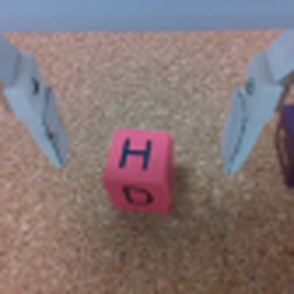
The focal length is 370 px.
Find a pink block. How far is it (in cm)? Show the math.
Pixel: (141, 173)
Edges: (106, 171), (173, 171)
Size in the image = 173 − 106 = 67 px
True size ≈ 3.7 cm
Distance = focal length × true size ÷ size in the image = 370 × 3.7 ÷ 67 = 20.4 cm
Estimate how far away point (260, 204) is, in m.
0.225
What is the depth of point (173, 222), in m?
0.224
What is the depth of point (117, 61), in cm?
31.5
